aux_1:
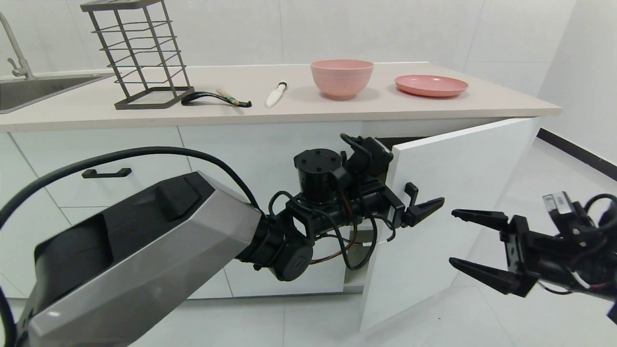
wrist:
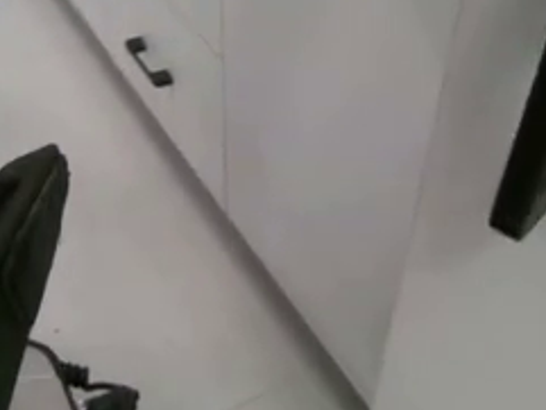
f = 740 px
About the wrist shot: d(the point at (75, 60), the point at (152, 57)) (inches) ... 14.1
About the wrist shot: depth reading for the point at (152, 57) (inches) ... 36.7
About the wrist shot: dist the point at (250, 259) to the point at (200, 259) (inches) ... 2.5
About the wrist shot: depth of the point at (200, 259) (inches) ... 37.6
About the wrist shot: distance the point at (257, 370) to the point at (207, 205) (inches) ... 10.4
